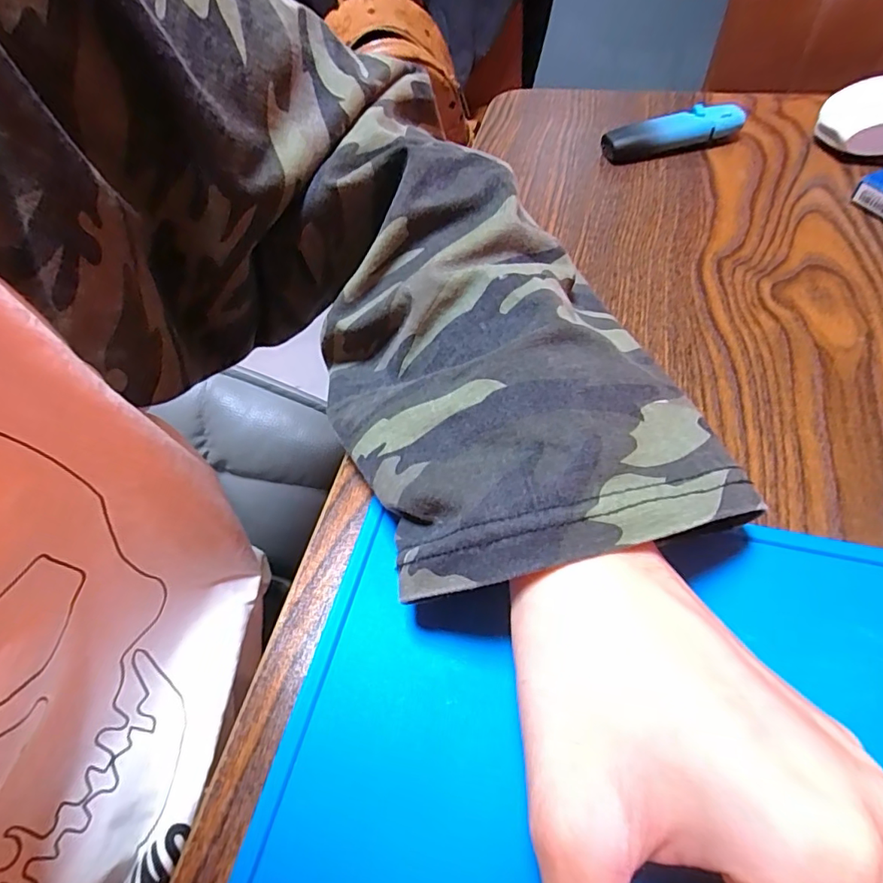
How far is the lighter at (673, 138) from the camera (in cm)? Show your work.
Edges: (601, 149), (746, 114)
Actual size ≈ 9.1 cm
Apparent size = √((746 - 601)² + (149 - 114)²) = 149 px
Focal length ≈ 530 px
Depth = focal length · actual size / apparent size = 530 · 9.1 / 149 = 32.4 cm
